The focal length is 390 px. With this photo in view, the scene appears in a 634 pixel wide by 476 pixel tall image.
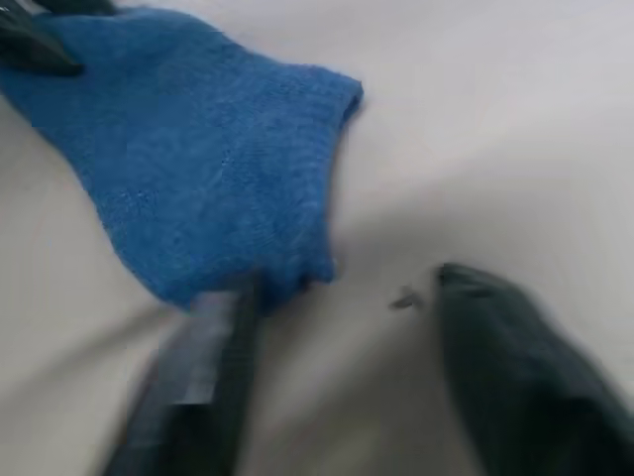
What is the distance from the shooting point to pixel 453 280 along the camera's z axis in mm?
91

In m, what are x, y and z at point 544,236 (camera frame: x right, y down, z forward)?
(0.061, -0.001, 0.102)

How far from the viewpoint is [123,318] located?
99mm

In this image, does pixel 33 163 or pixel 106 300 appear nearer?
pixel 106 300

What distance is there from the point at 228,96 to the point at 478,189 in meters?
0.09

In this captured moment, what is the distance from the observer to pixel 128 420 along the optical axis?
6.2cm

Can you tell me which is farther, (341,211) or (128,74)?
(128,74)

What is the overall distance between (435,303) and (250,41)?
0.14 m

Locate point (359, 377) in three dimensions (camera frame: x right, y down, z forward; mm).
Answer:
(10, 31, 87)

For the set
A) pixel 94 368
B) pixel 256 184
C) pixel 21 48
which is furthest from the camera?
pixel 21 48

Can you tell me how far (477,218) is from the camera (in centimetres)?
10.7

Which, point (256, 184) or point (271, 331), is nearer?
point (271, 331)

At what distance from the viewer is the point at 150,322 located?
0.327 ft

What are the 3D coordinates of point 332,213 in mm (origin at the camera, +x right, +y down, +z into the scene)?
(5, -7, 107)

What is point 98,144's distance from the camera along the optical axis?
0.445 feet

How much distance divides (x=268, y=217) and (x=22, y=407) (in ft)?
0.24

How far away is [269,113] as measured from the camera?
0.13m

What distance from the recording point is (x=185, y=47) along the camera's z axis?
0.15 m

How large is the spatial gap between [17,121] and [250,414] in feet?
0.48

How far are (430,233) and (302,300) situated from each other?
39mm

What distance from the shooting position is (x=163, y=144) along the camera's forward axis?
131mm

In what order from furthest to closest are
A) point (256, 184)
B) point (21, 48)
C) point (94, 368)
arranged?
point (21, 48), point (256, 184), point (94, 368)

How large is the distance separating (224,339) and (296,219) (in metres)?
0.04
